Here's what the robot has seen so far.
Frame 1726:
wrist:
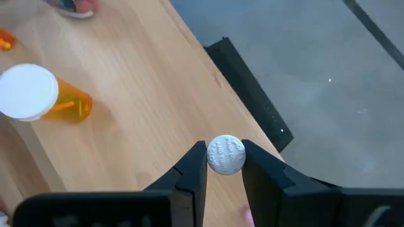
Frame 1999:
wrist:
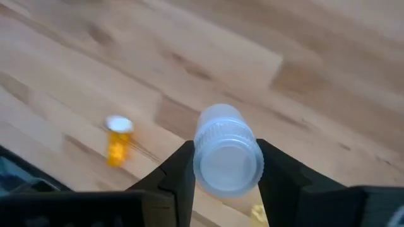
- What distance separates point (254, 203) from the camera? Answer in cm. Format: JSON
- {"value_cm": 24.5}
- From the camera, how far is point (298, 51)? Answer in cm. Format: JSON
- {"value_cm": 19.1}
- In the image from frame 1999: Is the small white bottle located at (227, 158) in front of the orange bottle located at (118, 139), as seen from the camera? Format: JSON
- {"value": true}
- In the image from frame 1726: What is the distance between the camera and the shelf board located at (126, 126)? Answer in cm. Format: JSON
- {"value_cm": 22.4}
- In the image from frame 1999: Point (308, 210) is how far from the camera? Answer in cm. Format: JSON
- {"value_cm": 5.7}
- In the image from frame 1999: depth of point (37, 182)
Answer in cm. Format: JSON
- {"value_cm": 31.9}
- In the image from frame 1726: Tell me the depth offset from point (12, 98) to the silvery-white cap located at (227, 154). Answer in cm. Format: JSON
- {"value_cm": -6.3}
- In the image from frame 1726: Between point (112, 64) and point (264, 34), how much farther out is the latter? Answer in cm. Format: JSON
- {"value_cm": 109.4}
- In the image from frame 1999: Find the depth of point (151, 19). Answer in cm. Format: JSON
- {"value_cm": 22.1}
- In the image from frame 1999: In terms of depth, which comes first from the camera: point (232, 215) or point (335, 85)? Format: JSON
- {"value": "point (335, 85)"}
